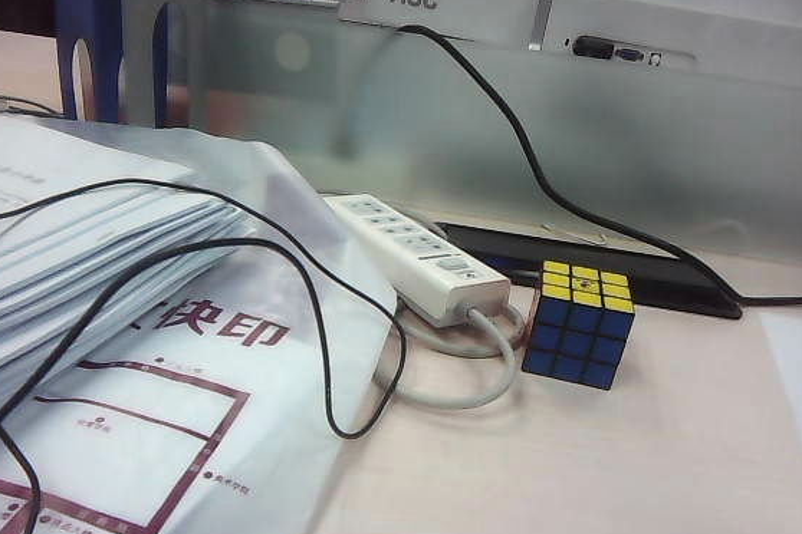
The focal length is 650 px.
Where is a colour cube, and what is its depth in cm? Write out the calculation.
Pixel: (582, 310)
Edge pixels: (567, 379), (592, 268)
Apparent size = sqrt((592 - 567)^2 + (379 - 268)^2) = 114 px
True size: about 7.7 cm
Distance from the camera = focal length * true size / apparent size = 650 * 7.7 / 114 = 43.9 cm
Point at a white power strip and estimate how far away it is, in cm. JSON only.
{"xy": [433, 274], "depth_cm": 44.3}
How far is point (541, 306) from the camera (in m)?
0.41
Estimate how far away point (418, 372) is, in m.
0.42
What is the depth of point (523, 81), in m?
0.61
